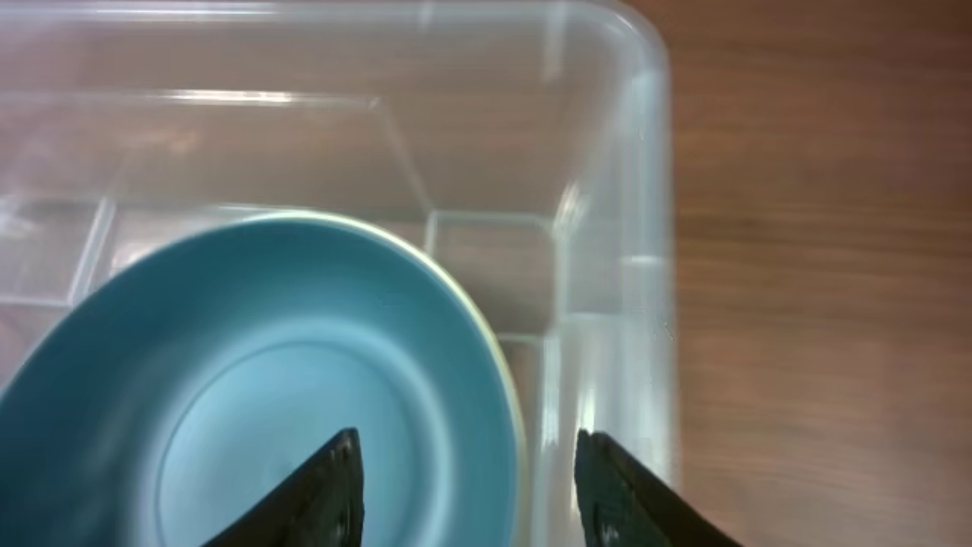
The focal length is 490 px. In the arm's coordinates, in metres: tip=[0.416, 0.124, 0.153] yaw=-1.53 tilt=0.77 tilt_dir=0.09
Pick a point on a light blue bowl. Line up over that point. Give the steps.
Light blue bowl: at (289, 331)
Spot straight below the gripper: (494, 449)
Error right in the image ≈ -0.101 m
Error up in the image ≈ 0.053 m
Image right, in the arm's axes = (cos(yaw), sin(yaw)) = (cos(-1.53), sin(-1.53)) = (0.041, -0.999)
Image up, in the arm's axes = (-sin(yaw), cos(yaw)) = (0.999, 0.041)
Move = error right * image right + error up * image up = -0.101 * (0.041, -0.999) + 0.053 * (0.999, 0.041) = (0.049, 0.103) m
New position = tip + move = (0.416, 0.124) + (0.049, 0.103) = (0.465, 0.227) m
Distance to move = sqrt(0.049^2 + 0.103^2) = 0.114 m
Lined up before moving (within 0.02 m)? 0.114 >= 0.02, so no
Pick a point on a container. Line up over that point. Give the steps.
Container: at (450, 120)
Spot straight below the gripper: (494, 449)
Error right in the image ≈ -0.017 m
Error up in the image ≈ 0.128 m
Image right, in the arm's axes = (cos(yaw), sin(yaw)) = (cos(-1.53), sin(-1.53)) = (0.041, -0.999)
Image up, in the arm's axes = (-sin(yaw), cos(yaw)) = (0.999, 0.041)
Move = error right * image right + error up * image up = -0.017 * (0.041, -0.999) + 0.128 * (0.999, 0.041) = (0.127, 0.022) m
New position = tip + move = (0.416, 0.124) + (0.127, 0.022) = (0.543, 0.146) m
Distance to move = sqrt(0.127^2 + 0.022^2) = 0.129 m
Lined up before moving (within 0.02 m)? 0.129 >= 0.02, so no
